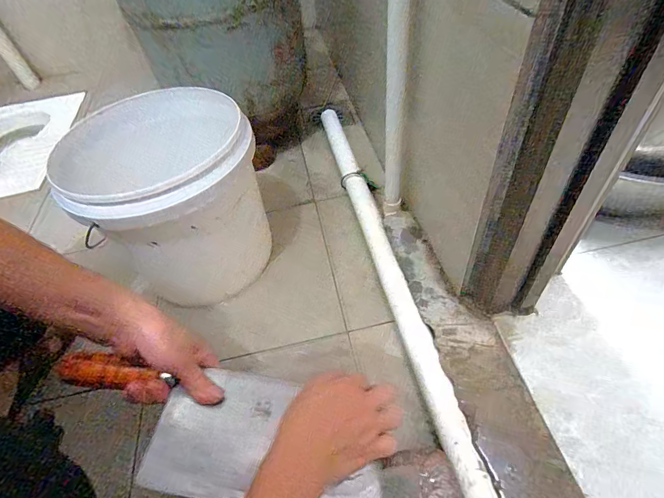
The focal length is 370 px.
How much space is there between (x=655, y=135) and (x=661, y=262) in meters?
0.176

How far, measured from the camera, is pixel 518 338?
1.535 feet

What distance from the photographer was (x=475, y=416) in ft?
1.374

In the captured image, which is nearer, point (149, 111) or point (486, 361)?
point (486, 361)

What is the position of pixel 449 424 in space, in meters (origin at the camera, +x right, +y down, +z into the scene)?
(0.132, 0.197, 0.416)

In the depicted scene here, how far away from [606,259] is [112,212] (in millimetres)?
656

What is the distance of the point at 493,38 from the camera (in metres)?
0.356

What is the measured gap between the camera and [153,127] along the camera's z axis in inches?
22.21

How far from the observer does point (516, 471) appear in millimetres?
379

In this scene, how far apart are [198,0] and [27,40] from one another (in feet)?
3.451

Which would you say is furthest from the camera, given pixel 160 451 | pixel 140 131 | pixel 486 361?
pixel 140 131

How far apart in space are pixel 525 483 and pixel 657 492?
0.397ft

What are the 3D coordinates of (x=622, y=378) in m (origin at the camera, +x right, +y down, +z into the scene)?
(0.335, 0.150, 0.427)

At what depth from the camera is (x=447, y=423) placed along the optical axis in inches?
16.44

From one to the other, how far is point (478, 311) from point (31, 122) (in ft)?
4.732

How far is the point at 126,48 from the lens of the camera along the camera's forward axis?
118.0cm

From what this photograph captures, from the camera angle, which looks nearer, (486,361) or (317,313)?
(486,361)

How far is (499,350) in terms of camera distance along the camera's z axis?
1.516ft

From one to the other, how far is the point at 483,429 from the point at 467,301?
0.524ft

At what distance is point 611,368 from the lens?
0.436 meters

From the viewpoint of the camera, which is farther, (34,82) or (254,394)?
(34,82)

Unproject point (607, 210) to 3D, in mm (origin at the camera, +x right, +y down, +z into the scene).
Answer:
(428, -60, 575)

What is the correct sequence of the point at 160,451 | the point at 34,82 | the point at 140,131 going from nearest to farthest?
the point at 160,451
the point at 140,131
the point at 34,82
